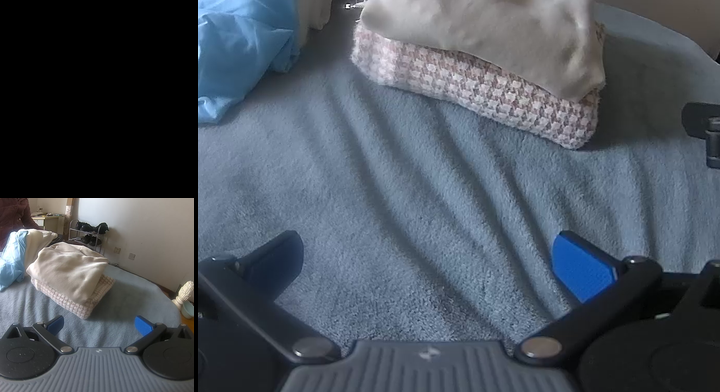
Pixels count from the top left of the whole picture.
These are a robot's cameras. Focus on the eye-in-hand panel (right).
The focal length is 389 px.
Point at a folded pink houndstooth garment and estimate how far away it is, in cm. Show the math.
Position in the image: (477, 96)
Opposite edges: (351, 52), (596, 123)
Size in the image = sqrt((596 - 351)^2 + (123 - 52)^2) = 255 px
Real size: about 27.3 cm
Depth = focal length * real size / size in the image = 389 * 27.3 / 255 = 41.6 cm
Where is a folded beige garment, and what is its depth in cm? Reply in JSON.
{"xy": [493, 16], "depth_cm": 32.6}
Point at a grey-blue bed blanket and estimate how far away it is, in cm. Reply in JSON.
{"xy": [373, 184], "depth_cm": 35.2}
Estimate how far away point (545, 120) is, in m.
0.385
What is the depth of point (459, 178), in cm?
36.4
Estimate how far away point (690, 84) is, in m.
0.515
